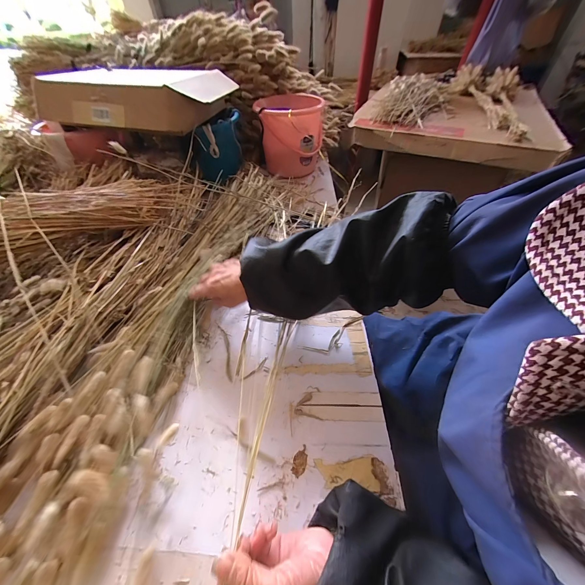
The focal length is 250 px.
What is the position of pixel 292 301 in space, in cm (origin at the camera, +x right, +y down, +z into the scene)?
(0.0, 1.2, 33.6)

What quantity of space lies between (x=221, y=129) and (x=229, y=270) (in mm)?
497

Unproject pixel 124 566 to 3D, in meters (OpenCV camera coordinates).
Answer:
(-0.180, 0.294, 0.264)

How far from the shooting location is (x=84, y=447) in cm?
29.5

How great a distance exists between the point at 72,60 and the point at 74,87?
0.484 m

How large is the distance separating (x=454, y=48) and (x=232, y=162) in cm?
170.8

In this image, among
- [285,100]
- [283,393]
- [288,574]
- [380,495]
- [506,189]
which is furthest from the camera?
[285,100]

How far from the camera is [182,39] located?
748mm

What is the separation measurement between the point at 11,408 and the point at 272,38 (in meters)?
0.998

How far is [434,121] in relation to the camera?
2.744 ft

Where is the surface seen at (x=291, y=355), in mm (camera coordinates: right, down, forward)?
(-2, 105, 409)

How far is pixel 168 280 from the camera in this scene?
1.525ft

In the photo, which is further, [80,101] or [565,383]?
[80,101]

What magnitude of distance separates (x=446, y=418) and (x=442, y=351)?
0.713ft

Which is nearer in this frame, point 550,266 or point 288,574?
point 550,266

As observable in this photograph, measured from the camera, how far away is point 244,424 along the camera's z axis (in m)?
0.330

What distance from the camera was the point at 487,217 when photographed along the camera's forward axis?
0.215 metres

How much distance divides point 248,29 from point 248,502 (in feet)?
3.610

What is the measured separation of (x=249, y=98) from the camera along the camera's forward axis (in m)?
0.754

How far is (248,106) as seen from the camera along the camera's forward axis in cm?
77.9

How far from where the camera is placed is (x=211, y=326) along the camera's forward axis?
1.480ft

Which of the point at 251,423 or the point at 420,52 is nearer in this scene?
the point at 251,423

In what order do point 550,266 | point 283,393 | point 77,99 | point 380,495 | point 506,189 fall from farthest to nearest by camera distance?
point 77,99 > point 283,393 > point 380,495 > point 506,189 > point 550,266
